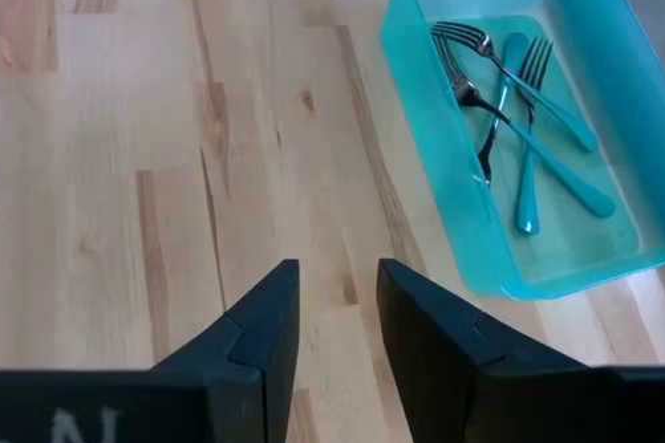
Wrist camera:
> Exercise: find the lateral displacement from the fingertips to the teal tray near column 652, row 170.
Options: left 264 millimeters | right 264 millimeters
right 264 millimeters
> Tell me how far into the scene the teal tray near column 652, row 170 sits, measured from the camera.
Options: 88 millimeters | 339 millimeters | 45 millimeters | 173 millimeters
339 millimeters
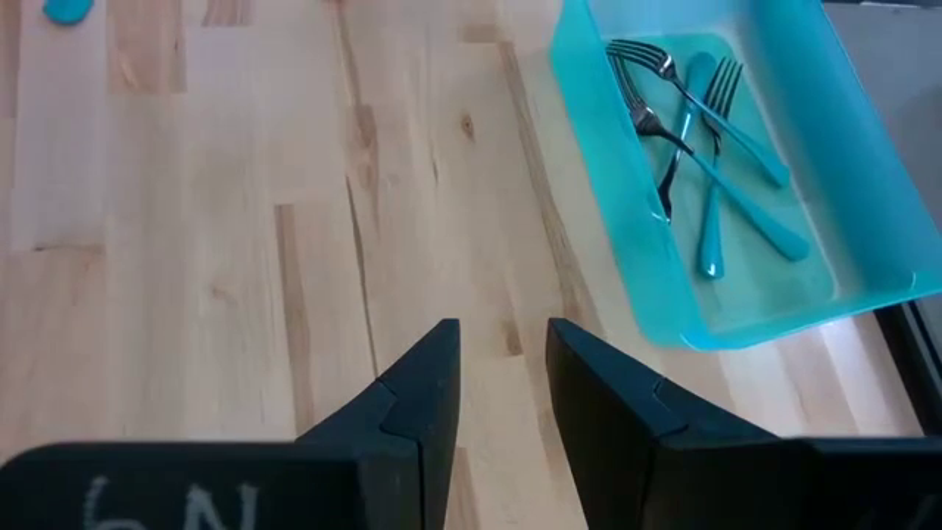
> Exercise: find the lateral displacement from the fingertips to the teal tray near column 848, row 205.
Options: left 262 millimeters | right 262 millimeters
right 262 millimeters
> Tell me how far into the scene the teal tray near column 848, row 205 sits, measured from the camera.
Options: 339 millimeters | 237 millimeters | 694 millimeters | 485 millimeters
339 millimeters
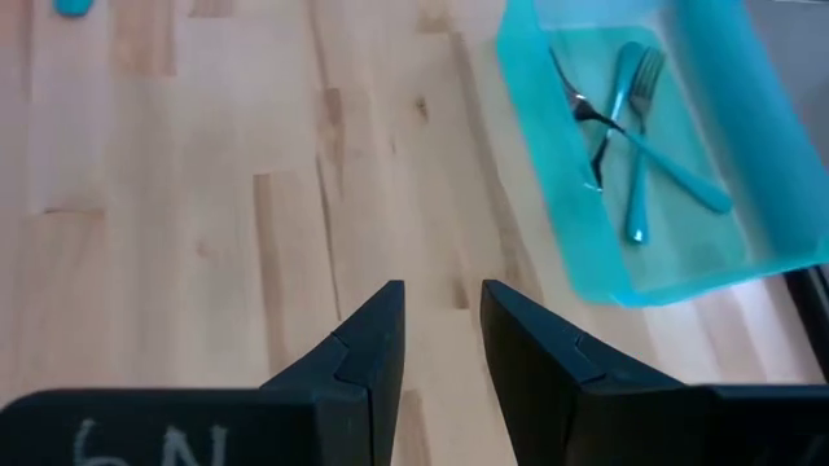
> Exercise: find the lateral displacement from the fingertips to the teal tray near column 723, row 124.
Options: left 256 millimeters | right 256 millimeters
right 256 millimeters
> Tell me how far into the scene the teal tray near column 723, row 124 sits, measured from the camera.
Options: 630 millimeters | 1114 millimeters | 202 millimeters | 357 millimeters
357 millimeters
